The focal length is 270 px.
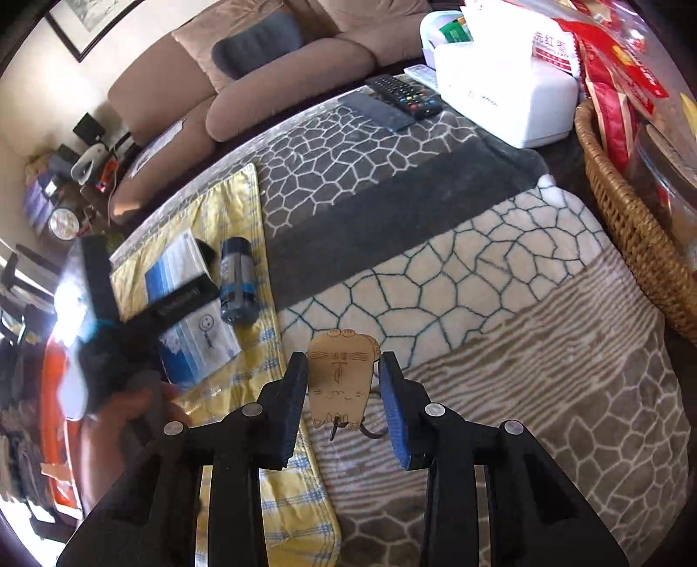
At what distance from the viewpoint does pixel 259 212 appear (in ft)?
1.029

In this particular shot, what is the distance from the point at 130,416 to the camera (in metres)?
0.119

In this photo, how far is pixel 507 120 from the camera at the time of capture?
20.3cm

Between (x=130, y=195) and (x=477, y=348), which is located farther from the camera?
(x=130, y=195)

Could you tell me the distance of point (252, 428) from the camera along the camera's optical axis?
0.224 feet

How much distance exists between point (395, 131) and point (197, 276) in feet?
0.948

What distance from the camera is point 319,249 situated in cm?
25.6

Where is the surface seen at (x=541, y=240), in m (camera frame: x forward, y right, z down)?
(0.179, 0.169, -0.042)

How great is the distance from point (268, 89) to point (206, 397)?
3.050 feet

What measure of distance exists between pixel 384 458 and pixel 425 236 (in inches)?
7.06

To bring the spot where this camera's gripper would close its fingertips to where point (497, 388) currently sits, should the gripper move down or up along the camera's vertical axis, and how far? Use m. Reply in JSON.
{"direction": "down", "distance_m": 0.030}

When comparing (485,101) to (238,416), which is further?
(485,101)

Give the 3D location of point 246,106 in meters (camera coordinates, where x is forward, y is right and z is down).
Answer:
(0.722, -0.327, -0.627)

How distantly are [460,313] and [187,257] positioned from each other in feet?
0.929

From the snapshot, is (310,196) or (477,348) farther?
(310,196)

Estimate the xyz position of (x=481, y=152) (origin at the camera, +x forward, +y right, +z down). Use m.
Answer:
(0.238, 0.152, -0.150)

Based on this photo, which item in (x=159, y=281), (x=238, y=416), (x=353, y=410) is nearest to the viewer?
(x=238, y=416)

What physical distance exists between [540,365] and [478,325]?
57mm

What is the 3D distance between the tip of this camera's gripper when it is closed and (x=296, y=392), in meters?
0.042

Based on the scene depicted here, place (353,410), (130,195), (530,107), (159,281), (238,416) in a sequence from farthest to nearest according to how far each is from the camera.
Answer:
(130,195)
(159,281)
(530,107)
(353,410)
(238,416)

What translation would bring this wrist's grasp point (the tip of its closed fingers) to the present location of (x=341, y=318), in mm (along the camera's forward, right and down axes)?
(87, -1, -13)

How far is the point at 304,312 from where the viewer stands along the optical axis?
231mm

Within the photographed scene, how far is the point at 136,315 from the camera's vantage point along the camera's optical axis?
0.135m

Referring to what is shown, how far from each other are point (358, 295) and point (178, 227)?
0.337 metres

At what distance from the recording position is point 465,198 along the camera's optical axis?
0.732ft

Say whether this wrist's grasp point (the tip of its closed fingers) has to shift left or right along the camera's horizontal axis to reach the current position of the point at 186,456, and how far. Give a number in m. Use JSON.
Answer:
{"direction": "left", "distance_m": 0.044}

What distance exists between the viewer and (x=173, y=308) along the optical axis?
16.5 centimetres
